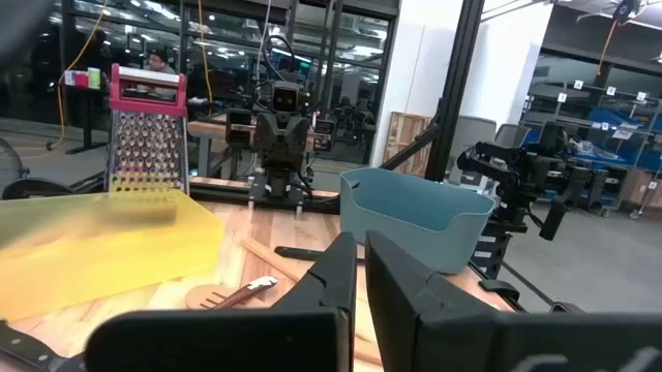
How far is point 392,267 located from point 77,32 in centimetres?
541.4

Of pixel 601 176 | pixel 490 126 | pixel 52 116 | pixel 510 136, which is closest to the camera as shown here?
pixel 601 176

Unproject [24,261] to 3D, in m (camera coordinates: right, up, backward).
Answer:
(-0.299, -0.070, -0.321)

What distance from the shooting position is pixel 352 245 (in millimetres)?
94

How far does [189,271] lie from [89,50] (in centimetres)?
492.4

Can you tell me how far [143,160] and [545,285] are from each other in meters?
2.854

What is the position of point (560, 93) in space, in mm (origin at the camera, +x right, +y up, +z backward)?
(3227, 1363, -4714)

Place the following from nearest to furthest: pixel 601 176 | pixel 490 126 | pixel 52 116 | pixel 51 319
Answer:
pixel 51 319, pixel 601 176, pixel 490 126, pixel 52 116

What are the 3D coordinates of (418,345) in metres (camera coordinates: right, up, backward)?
(0.015, -0.028, -0.060)

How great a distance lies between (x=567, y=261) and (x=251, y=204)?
10.892 ft

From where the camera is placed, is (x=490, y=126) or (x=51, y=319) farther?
(x=490, y=126)

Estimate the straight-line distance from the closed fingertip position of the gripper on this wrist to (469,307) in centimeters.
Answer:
5.1

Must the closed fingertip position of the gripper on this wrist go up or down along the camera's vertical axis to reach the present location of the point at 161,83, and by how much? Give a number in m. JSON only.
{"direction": "up", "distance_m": 0.204}

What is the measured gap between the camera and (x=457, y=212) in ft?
2.258

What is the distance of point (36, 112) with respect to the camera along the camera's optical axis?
421.0cm

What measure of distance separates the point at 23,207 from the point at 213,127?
159.4cm

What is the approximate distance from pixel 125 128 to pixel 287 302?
602 mm

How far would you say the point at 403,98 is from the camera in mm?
4976

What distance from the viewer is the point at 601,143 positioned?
4.670 metres

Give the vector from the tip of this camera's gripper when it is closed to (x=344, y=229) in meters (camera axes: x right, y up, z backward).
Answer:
(0.013, -0.059, -0.537)

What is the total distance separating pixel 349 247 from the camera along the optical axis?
0.091 metres

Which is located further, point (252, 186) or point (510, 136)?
point (510, 136)

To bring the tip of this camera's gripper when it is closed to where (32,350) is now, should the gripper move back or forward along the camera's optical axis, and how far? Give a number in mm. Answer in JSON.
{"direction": "forward", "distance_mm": 178}

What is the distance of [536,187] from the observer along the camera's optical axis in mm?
804

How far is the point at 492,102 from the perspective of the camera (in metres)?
4.538

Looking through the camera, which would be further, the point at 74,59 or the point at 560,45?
the point at 560,45

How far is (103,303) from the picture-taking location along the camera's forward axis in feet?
1.238
